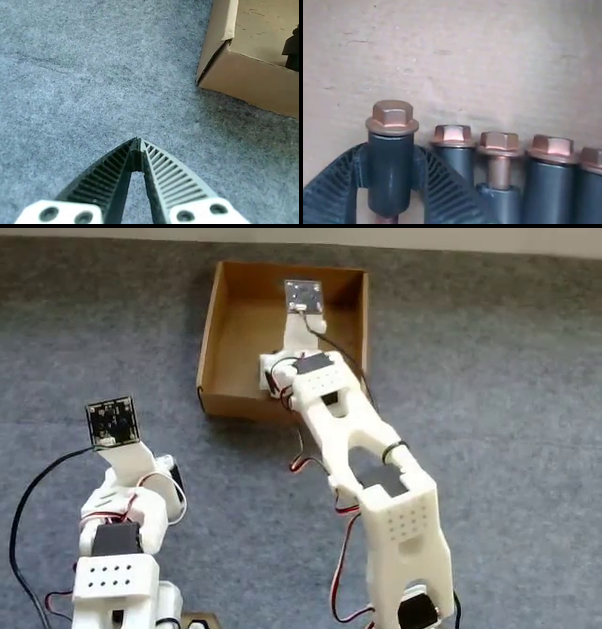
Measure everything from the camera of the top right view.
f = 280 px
The width across the black sleeve at (388, 171) works out to 1.8 cm.
From the lens, the cardboard box at (407, 26) is about 16.5 cm away.
The estimated distance from the cardboard box at (407, 26) to the copper bolt at (390, 118) is 7.5 cm.
